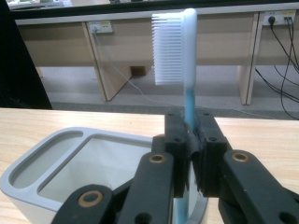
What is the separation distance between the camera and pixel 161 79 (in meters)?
0.09

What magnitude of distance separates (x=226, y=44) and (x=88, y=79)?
5.275ft

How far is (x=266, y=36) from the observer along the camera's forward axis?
123.3cm

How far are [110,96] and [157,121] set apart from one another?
5.028 feet

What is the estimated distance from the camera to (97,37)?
5.110 ft

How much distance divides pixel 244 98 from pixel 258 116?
207 mm

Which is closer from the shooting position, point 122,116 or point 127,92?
point 122,116

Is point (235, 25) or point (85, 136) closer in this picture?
point (85, 136)

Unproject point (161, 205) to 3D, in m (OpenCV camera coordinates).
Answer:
(0.003, 0.023, 0.050)

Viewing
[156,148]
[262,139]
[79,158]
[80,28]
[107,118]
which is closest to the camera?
[156,148]

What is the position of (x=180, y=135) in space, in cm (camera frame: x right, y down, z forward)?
(1.3, 1.0, 8.2)

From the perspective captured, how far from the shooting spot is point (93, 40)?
1.57 metres

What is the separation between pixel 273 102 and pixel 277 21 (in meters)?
0.64

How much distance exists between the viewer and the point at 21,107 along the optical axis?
1451mm

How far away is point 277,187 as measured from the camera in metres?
0.05

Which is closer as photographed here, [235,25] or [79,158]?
[79,158]

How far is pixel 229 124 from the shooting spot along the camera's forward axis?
0.36 metres

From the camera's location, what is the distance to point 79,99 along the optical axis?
1.98 metres

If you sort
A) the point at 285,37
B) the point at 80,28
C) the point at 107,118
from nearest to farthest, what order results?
the point at 107,118, the point at 285,37, the point at 80,28

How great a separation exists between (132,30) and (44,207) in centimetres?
147.1

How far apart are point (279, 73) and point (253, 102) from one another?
546 mm

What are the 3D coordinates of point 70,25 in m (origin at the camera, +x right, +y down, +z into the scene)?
(-0.574, -0.634, 1.539)

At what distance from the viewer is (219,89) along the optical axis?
184.1cm
